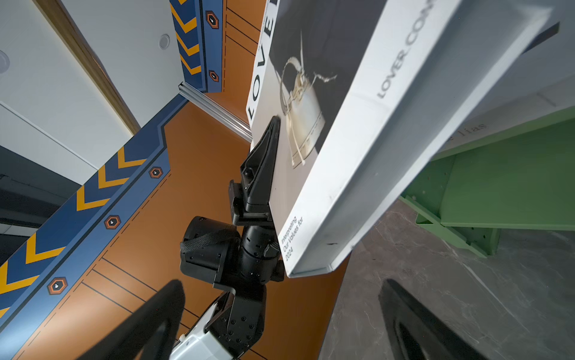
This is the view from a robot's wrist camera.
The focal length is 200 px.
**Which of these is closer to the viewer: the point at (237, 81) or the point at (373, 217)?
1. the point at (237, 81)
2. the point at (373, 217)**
2

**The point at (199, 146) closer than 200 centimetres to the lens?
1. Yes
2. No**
1

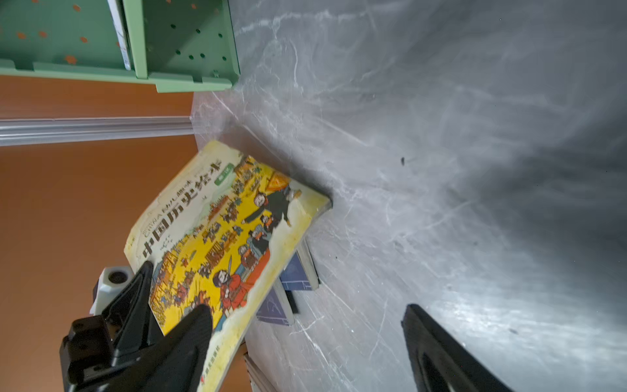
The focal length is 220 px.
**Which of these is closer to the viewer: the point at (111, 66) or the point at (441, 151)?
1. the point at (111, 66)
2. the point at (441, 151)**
2

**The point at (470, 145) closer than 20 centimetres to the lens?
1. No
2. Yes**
2

